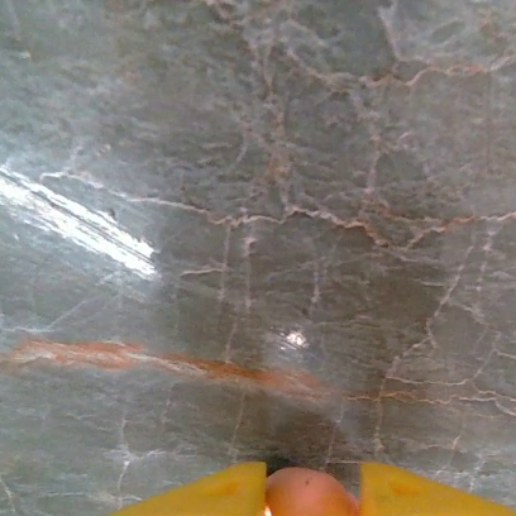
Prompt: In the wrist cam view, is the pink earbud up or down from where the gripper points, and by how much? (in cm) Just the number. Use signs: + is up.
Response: -0.1

